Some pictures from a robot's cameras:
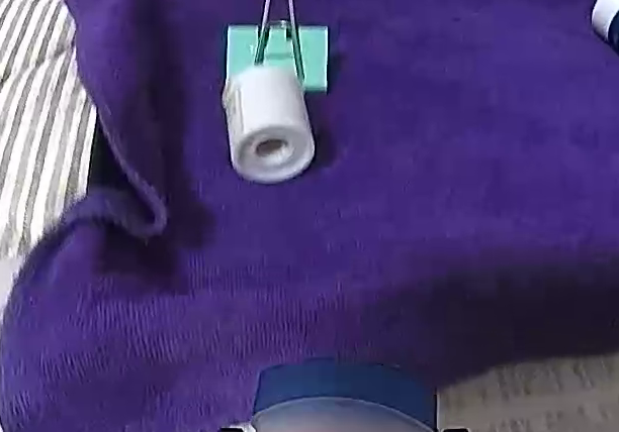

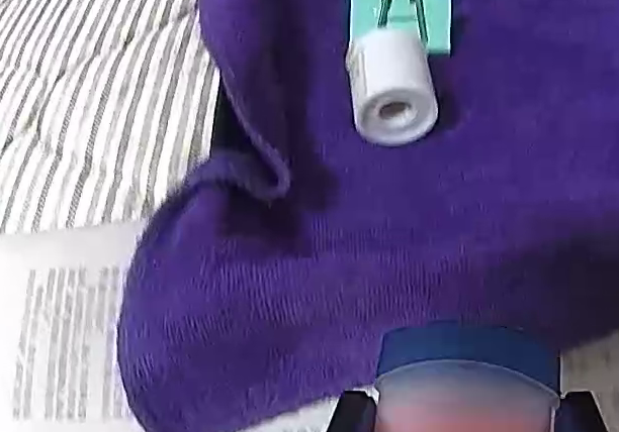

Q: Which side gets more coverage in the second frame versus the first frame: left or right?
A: left
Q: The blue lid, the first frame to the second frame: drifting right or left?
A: right
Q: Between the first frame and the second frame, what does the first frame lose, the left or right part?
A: left
